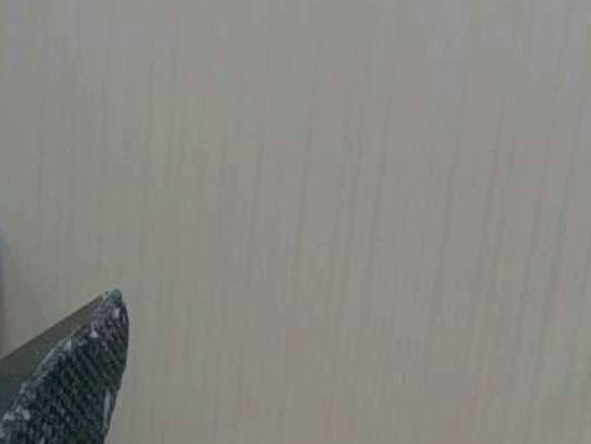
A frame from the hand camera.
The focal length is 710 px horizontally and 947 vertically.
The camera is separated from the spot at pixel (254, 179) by 94.0 cm.
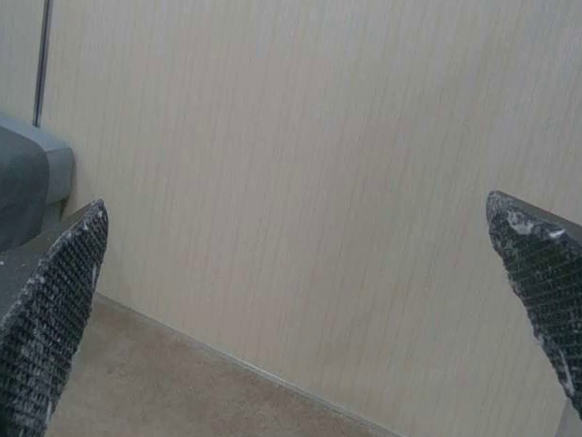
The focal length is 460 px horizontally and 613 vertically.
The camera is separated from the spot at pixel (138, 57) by 104.8 cm.
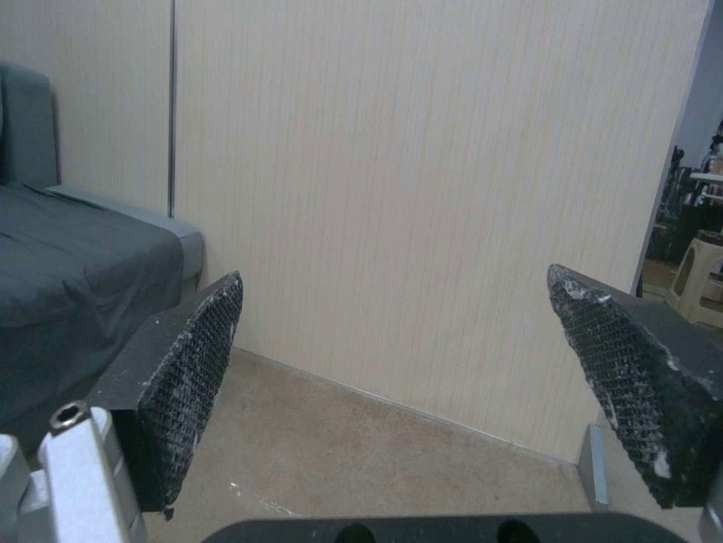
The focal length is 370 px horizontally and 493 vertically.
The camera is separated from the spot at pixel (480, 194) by 94.0 cm.
